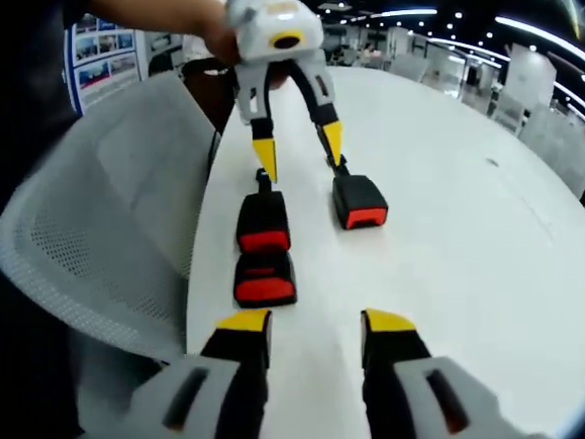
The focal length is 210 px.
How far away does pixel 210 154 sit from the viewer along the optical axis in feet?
1.281

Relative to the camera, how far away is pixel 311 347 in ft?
0.487

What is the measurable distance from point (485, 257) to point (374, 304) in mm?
171

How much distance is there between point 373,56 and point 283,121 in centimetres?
532.7

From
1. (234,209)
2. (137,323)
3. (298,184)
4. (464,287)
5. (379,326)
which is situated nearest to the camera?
(379,326)

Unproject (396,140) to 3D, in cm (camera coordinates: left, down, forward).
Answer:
(-21.6, -16.7, 38.9)

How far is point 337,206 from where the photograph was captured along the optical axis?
0.241 m

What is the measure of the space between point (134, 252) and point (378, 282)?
0.753 feet

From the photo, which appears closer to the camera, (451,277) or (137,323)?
(137,323)

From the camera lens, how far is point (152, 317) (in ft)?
0.472

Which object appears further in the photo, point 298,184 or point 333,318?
point 298,184

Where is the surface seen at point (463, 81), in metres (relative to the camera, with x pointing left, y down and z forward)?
(-3.879, -3.229, 2.946)

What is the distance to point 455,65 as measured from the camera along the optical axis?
2.840 meters

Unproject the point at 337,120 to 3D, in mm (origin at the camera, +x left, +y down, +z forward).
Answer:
(-47, -104, 205)

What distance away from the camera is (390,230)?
226mm

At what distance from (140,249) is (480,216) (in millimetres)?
430

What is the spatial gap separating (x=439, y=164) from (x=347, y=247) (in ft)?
0.914

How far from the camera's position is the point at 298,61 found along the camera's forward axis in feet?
0.580

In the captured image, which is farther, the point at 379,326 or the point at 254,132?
the point at 254,132

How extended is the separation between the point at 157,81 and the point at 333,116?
0.309 meters

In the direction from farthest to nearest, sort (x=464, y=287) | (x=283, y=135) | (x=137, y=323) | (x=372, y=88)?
1. (x=372, y=88)
2. (x=283, y=135)
3. (x=464, y=287)
4. (x=137, y=323)

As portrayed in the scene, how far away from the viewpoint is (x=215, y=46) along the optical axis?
16.0cm

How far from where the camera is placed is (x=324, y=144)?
22.0cm
